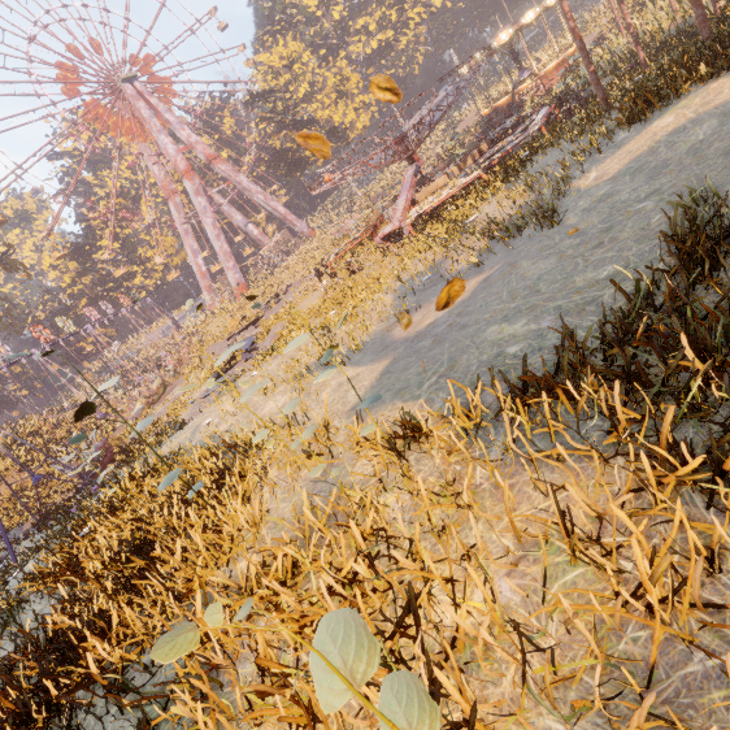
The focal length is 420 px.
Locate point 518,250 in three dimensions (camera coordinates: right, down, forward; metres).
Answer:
(2.81, -2.12, 7.69)

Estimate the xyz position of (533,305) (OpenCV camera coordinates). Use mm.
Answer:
(2033, -725, 5111)

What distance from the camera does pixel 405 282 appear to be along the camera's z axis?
34.3 feet

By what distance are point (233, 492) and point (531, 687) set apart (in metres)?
3.73

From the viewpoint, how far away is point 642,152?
7.18m

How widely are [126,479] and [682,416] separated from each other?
28.2 ft

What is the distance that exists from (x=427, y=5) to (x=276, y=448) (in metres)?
64.6

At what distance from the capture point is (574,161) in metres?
9.20

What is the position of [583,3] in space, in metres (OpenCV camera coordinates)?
(34.12, -56.64, 64.76)

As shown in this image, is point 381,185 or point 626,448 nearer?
point 626,448

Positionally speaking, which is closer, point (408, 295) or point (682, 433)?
point (682, 433)

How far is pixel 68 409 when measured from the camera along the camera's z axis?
103ft

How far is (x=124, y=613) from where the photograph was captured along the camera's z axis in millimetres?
4388

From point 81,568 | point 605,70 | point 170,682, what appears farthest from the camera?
point 605,70

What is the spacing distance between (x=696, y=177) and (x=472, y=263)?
3845 millimetres

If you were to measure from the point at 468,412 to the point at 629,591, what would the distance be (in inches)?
68.9

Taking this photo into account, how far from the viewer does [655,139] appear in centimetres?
723

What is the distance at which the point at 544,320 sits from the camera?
4.62 m

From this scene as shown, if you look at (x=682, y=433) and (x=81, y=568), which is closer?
(x=682, y=433)

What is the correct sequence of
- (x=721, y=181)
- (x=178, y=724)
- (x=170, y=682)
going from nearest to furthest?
(x=178, y=724) < (x=170, y=682) < (x=721, y=181)

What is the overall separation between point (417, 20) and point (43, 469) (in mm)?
63865

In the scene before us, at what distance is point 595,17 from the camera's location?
126 feet

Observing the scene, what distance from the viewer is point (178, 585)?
4133mm
